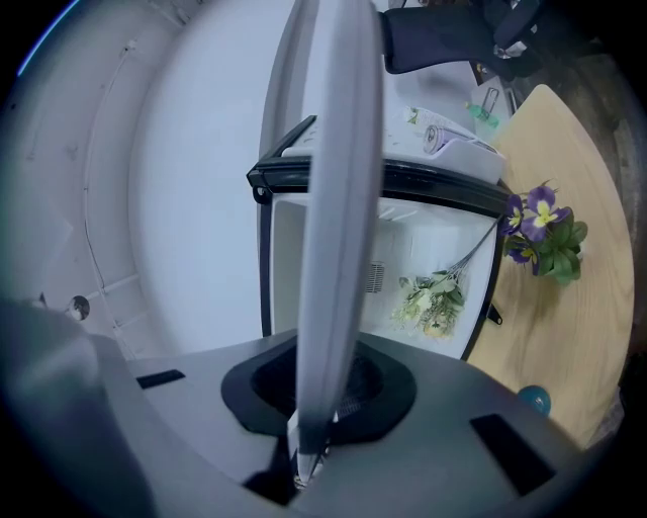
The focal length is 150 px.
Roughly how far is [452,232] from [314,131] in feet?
1.34

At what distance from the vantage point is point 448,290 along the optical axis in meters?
0.25

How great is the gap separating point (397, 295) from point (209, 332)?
4.204 ft

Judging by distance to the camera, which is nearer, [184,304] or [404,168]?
[404,168]

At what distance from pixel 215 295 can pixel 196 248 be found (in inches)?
12.42

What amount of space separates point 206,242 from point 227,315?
18.60 inches

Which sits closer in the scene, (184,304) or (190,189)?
(190,189)

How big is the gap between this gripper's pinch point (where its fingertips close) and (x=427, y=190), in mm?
210

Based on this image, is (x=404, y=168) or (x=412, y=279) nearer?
(x=404, y=168)

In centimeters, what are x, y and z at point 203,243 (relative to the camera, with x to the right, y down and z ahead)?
(-69.4, -7.0, 75.0)

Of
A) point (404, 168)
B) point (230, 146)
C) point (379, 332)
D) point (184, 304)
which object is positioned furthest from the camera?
point (184, 304)

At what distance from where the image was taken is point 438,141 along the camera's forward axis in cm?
15.5

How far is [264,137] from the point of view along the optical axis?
597 millimetres

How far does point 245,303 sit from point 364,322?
68.7cm

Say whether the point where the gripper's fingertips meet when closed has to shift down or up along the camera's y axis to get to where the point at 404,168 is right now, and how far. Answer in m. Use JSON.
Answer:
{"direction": "up", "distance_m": 0.160}

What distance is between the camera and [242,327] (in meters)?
0.86

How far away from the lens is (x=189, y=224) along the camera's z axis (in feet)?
2.41

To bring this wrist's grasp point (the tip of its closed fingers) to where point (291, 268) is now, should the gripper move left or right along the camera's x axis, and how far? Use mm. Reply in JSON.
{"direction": "left", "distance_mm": 57}

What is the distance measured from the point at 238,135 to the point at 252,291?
0.83m

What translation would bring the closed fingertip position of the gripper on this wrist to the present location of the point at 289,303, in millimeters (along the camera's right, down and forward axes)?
(-65, 47, 204)

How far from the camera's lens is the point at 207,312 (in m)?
0.88

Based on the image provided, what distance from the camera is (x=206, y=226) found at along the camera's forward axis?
2.369ft

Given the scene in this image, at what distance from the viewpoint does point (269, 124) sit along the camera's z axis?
0.60m

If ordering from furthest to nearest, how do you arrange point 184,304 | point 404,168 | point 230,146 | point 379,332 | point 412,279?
1. point 184,304
2. point 230,146
3. point 379,332
4. point 412,279
5. point 404,168

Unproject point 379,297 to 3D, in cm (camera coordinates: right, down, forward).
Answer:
(16.4, 12.5, 42.6)

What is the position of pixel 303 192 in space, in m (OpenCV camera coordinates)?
(-0.031, -0.098, 0.227)

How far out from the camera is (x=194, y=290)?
847mm
